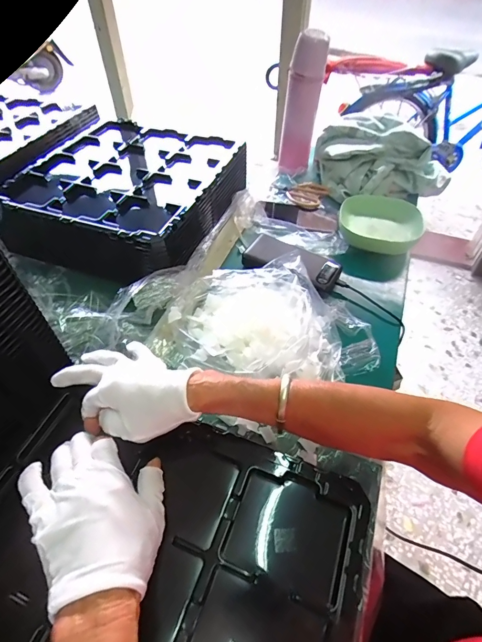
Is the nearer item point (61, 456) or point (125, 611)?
point (125, 611)

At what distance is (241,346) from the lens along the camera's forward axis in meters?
0.462

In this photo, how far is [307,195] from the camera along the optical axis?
2.446 feet

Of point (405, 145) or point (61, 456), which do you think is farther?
point (405, 145)

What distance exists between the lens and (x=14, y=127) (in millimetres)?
771

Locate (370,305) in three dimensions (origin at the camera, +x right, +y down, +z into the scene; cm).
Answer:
(20.0, -2.3, 56.5)

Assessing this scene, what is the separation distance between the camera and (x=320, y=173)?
30.45 inches

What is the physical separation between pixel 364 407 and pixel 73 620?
0.860ft

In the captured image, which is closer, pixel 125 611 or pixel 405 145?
pixel 125 611

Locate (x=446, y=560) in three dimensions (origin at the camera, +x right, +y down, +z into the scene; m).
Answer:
(0.546, 0.637, 0.968)

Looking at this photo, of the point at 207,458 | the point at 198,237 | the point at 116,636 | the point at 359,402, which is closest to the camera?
the point at 116,636

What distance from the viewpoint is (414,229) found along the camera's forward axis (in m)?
0.657

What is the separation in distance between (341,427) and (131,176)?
588mm

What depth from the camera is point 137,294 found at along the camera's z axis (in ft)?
1.673

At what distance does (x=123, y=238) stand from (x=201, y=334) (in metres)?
0.192

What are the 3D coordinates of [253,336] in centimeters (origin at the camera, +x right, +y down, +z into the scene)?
(1.6, 2.0, 47.3)

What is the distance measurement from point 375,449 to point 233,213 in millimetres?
497

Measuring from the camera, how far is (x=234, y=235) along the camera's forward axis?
26.25 inches

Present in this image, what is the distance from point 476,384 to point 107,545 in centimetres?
143.6

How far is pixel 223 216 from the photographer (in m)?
0.688

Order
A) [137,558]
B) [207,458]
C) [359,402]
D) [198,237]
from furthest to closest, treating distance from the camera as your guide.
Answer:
[198,237] > [207,458] > [359,402] > [137,558]

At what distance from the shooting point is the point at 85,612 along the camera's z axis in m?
0.238

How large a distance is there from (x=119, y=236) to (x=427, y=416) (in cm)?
45.5
